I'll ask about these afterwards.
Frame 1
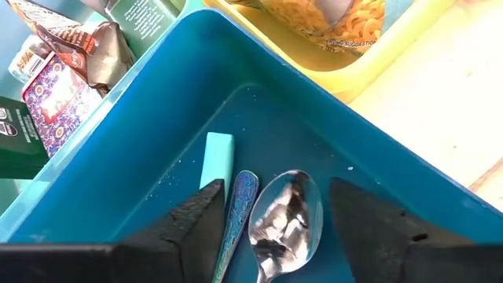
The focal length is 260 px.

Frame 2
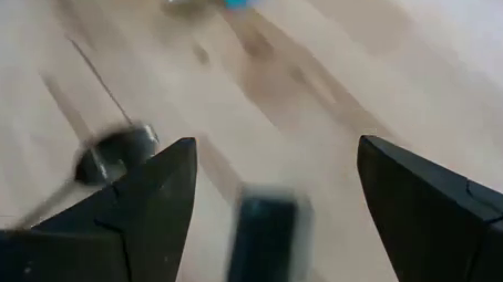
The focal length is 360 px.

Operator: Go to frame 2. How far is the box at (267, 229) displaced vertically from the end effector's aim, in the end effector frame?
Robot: 2.6 inches down
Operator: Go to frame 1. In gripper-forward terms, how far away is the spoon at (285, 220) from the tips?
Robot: 0.8 inches
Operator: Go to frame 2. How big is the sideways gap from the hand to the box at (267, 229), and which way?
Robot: 0.1 inches left
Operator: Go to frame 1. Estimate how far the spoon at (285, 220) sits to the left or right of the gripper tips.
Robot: 0.3 inches right
